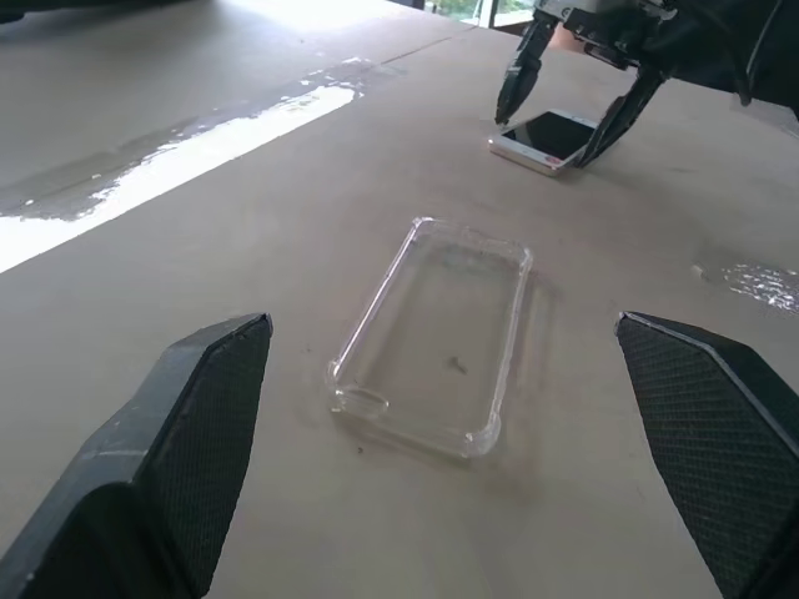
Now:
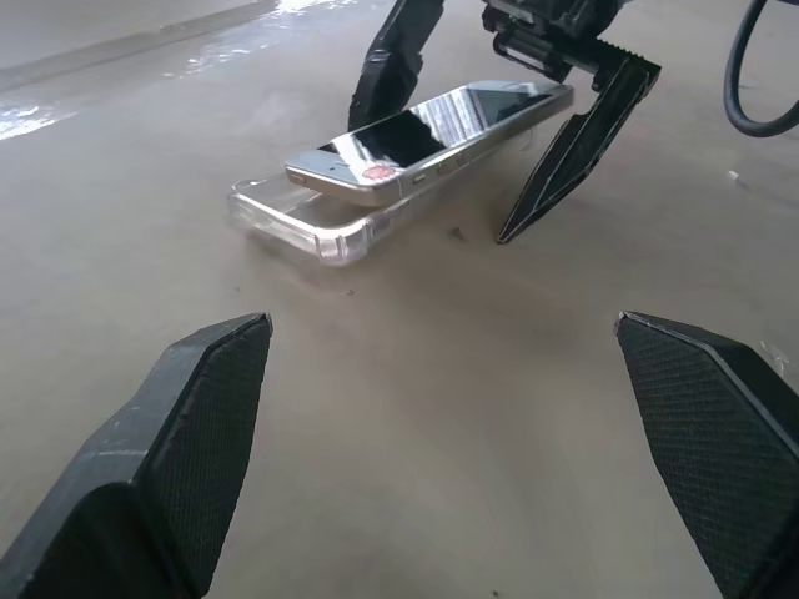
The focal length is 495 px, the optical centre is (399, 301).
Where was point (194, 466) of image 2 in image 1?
on the gripper
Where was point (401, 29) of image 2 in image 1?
moved
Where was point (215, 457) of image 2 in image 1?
on the gripper
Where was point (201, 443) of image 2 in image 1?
on the gripper
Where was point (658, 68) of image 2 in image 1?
moved
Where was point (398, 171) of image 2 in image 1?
moved
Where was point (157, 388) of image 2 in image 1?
on the gripper
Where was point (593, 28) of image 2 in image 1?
moved
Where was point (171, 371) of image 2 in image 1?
on the gripper
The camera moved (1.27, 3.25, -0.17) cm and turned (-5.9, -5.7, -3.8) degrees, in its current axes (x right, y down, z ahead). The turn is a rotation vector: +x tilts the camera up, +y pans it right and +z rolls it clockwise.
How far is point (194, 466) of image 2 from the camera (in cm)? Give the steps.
Match in image 1: it moves with the camera, so can't triangulate
Depth by eye ≈ 6.5 cm
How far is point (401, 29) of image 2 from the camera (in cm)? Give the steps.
Match in image 1: it moved, so can't triangulate
Depth by eye ≈ 19.9 cm
